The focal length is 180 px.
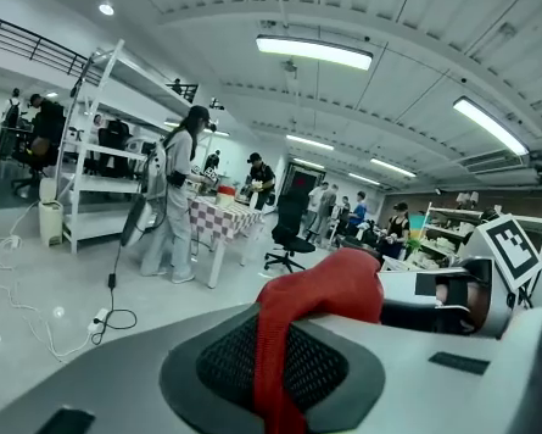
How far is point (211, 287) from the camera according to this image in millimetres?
1630

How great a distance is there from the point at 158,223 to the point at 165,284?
21.63 inches

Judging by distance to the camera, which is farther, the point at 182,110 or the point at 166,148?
the point at 182,110

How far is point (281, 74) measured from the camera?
8.152ft

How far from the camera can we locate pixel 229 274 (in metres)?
1.992

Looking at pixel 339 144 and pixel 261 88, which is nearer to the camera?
pixel 261 88

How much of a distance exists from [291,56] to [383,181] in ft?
13.451

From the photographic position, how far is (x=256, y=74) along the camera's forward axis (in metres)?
2.634

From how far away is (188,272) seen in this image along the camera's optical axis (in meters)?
1.597

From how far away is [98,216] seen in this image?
5.431 feet

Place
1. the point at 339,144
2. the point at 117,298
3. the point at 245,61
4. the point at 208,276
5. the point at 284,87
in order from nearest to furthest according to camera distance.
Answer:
the point at 117,298, the point at 208,276, the point at 245,61, the point at 284,87, the point at 339,144

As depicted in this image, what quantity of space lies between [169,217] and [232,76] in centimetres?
295.8

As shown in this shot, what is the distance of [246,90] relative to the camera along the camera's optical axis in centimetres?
312.3

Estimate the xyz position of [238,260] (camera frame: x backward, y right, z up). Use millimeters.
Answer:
(-2418, -443, -588)

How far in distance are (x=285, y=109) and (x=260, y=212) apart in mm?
2755

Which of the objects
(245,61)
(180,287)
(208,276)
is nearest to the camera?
(180,287)

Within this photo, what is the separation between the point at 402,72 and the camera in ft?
5.102

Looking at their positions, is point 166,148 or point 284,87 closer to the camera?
point 166,148

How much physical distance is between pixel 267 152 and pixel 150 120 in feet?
11.592

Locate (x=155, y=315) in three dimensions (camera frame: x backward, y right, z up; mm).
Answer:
(-1074, -814, -701)

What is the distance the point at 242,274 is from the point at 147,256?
1061 millimetres

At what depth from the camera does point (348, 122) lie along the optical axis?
10.745 ft

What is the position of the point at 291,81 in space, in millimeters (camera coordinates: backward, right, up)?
(-2182, 300, 1868)
